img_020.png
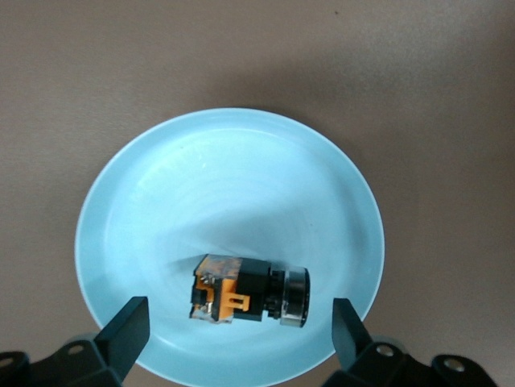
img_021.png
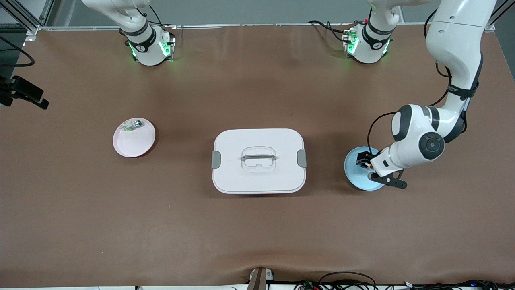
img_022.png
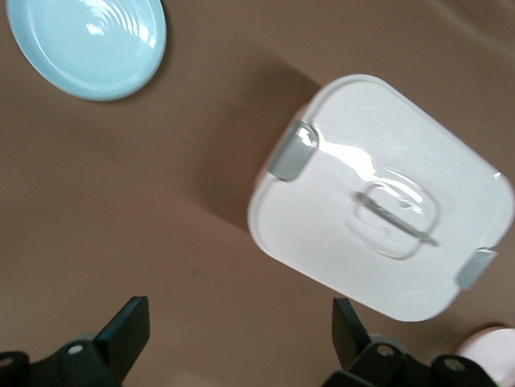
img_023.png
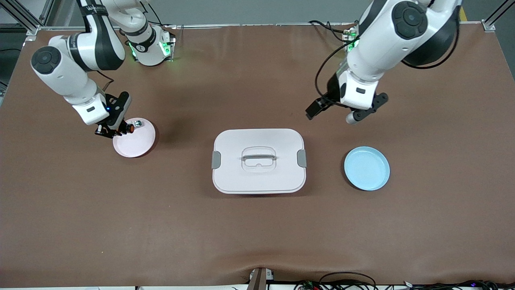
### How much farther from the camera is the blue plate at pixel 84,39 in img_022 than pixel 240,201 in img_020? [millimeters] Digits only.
213

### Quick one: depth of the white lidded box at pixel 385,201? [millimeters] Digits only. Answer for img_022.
374

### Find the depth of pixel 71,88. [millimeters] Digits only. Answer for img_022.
413

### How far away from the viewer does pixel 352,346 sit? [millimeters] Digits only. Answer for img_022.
118

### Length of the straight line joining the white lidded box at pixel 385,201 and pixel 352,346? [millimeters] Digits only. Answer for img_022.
287

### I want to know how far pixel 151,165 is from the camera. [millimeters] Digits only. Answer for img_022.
470

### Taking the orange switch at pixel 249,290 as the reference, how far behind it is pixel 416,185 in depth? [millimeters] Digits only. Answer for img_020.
35

